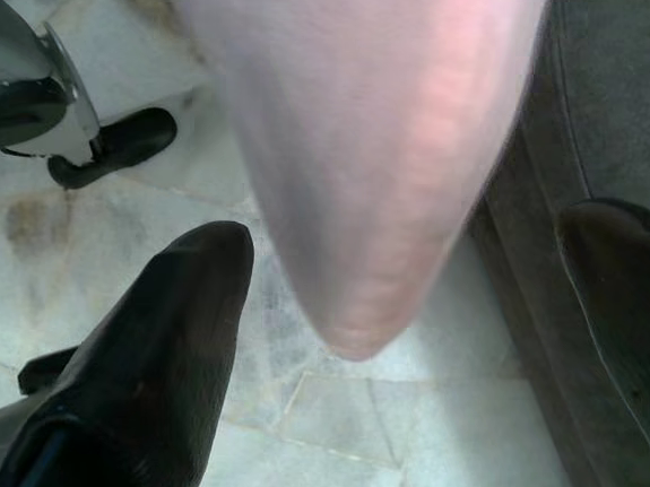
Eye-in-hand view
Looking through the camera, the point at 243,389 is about 65.9 centimeters away.
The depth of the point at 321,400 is 67.6 centimeters.
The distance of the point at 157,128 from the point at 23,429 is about 65.1 centimeters.
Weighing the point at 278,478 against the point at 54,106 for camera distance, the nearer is the point at 54,106.
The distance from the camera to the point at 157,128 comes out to 64.8 centimeters.
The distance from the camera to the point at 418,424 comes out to 69.6 centimeters.
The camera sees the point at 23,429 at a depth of 5.8 centimeters.
